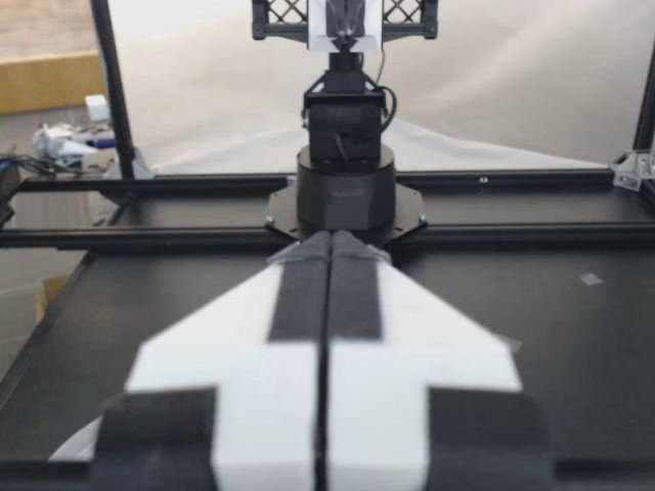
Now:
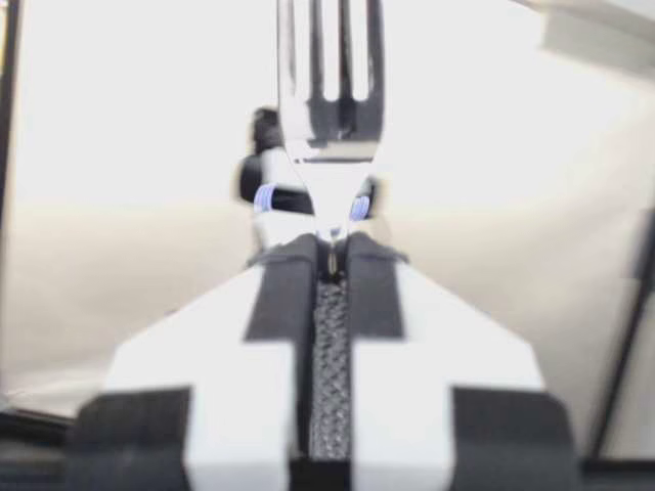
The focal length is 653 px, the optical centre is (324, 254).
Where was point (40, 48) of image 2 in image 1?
out of view
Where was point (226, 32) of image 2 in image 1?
out of view
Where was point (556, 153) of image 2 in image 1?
out of view
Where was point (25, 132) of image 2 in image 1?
out of view
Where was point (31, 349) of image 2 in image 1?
[157, 127]
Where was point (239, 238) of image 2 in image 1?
out of view
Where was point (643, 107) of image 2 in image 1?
out of view
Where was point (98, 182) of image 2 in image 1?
out of view
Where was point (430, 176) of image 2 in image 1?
out of view
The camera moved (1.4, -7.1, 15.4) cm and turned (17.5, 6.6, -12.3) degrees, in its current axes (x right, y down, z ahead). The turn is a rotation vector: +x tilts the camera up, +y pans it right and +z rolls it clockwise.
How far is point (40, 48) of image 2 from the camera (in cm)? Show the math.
Match in image 1: out of view, so can't triangulate
Depth by eye ≈ 70.2 cm
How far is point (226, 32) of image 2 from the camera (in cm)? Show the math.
Match in image 1: out of view, so can't triangulate
Depth by eye ≈ 72.7 cm
